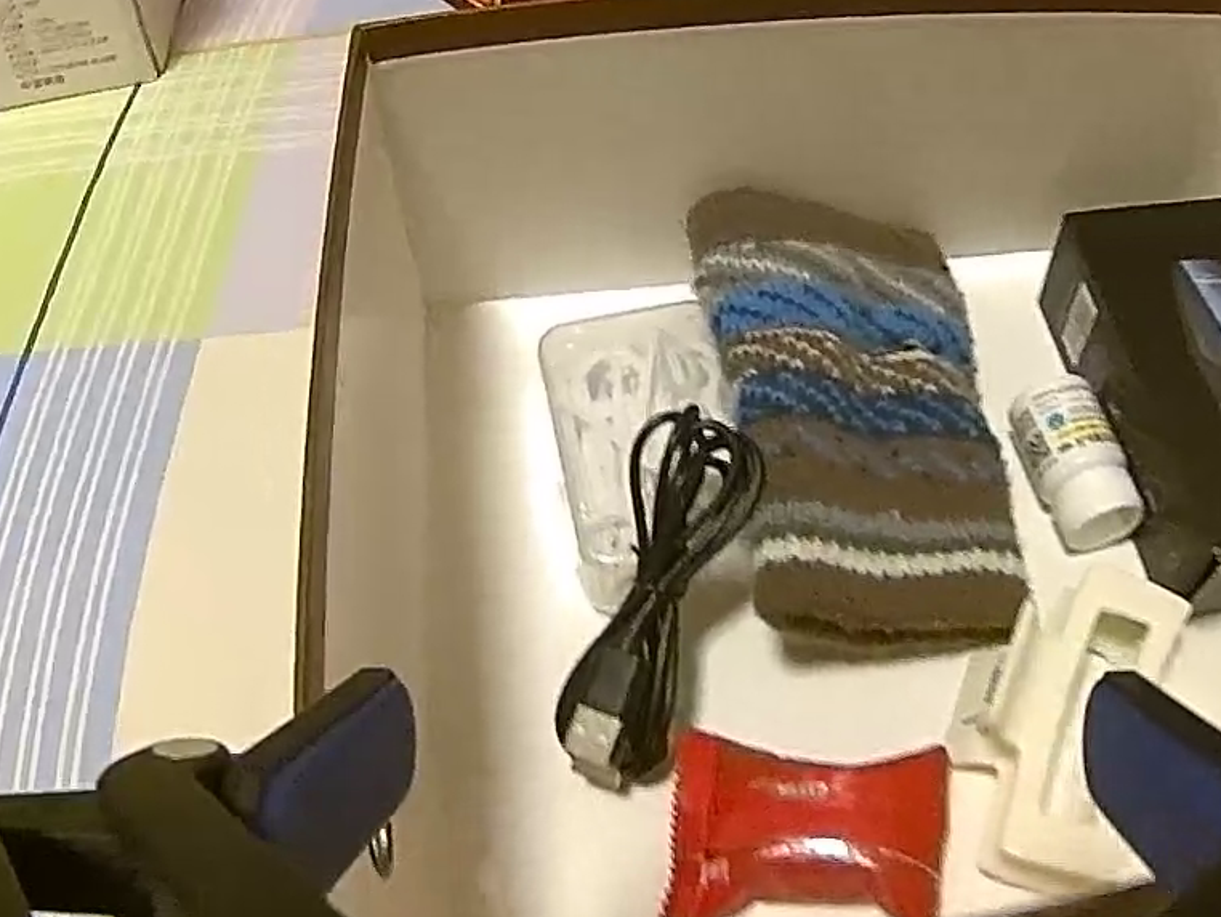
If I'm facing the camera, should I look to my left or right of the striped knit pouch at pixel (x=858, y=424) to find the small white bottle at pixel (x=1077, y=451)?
Left
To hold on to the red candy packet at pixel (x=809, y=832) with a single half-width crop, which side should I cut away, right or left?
Left
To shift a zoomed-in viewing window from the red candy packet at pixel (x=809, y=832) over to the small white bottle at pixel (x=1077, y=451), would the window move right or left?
Right
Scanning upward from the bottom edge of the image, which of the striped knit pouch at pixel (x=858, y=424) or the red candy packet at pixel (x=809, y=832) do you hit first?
The red candy packet
